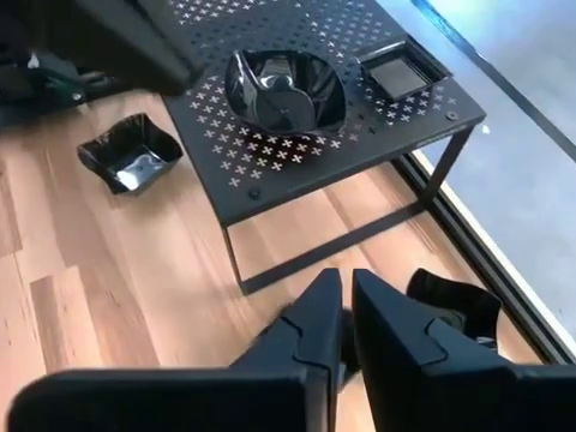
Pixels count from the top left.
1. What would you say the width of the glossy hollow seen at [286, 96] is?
8.4 cm
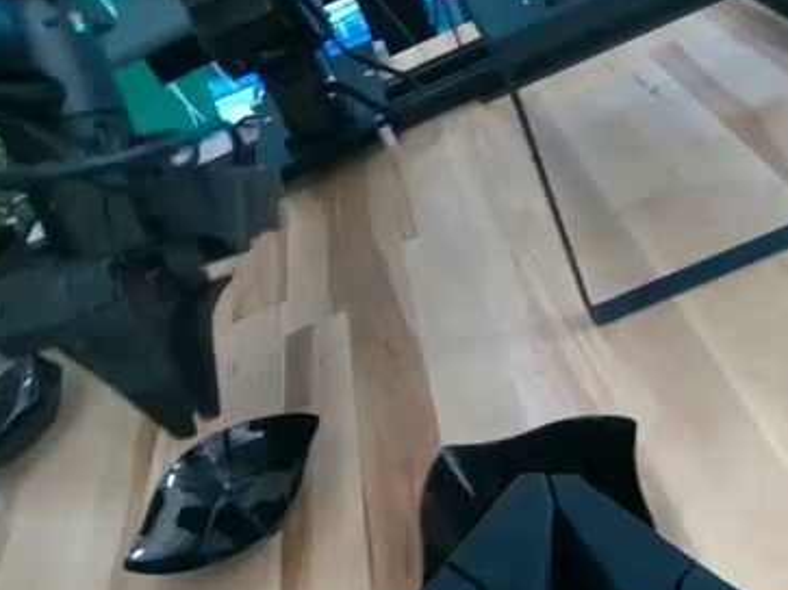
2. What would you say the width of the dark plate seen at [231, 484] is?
9.0 cm
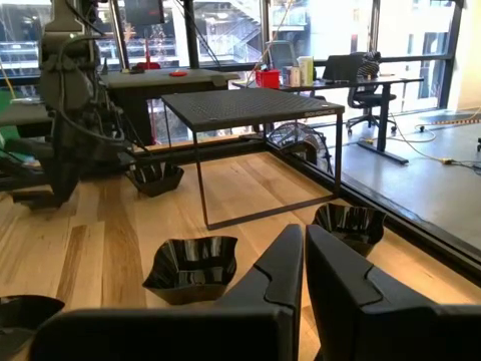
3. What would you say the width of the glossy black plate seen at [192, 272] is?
9.0 cm
